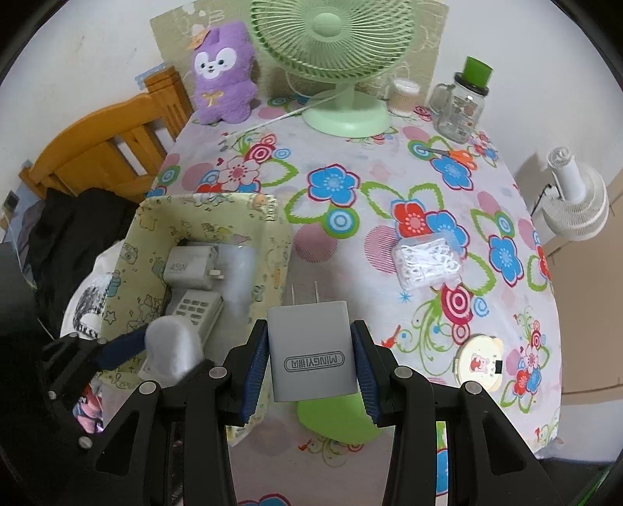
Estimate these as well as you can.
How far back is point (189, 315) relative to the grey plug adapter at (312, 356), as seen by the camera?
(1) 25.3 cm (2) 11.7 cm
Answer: (2) 11.7 cm
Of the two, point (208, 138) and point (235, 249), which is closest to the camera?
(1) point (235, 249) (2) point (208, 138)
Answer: (1) point (235, 249)
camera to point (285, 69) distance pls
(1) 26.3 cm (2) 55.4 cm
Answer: (1) 26.3 cm
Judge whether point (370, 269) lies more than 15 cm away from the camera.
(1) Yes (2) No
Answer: (1) Yes
